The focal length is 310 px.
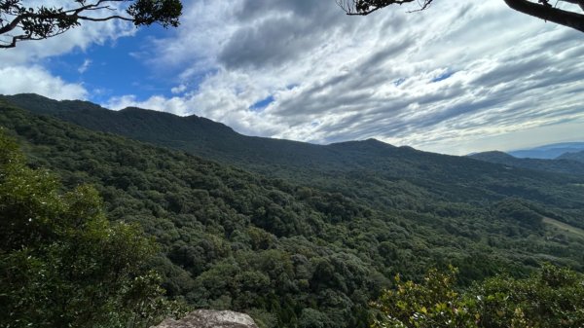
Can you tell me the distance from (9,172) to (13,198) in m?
2.67

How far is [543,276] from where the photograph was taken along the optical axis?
2705 cm

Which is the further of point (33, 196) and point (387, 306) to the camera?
point (33, 196)

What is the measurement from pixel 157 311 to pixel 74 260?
4.06m

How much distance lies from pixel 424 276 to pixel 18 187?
15400 mm

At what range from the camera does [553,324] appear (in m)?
15.6

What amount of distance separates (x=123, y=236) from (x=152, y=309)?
11.4 ft

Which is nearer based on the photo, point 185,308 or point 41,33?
point 41,33

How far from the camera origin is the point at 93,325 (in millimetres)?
11656

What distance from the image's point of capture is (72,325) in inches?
428

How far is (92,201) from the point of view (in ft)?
50.6

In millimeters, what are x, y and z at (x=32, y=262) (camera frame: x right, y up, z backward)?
(-7960, -3017, -9586)

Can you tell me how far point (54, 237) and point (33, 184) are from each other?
2400 millimetres

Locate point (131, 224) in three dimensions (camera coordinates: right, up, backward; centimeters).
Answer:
(-794, -299, -1549)

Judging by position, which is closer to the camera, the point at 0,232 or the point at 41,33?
the point at 41,33

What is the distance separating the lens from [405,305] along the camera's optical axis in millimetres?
7938

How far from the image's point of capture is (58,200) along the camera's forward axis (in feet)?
45.8

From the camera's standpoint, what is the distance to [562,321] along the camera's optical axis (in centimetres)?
1388

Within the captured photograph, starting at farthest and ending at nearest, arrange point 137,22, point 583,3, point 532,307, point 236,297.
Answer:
1. point 236,297
2. point 532,307
3. point 137,22
4. point 583,3

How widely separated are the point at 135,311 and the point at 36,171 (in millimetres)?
8760

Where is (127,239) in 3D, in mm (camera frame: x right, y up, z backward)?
(-7333, -3374, -13883)

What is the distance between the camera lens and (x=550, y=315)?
799 inches

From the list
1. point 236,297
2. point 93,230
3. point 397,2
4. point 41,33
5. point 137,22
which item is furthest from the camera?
point 236,297
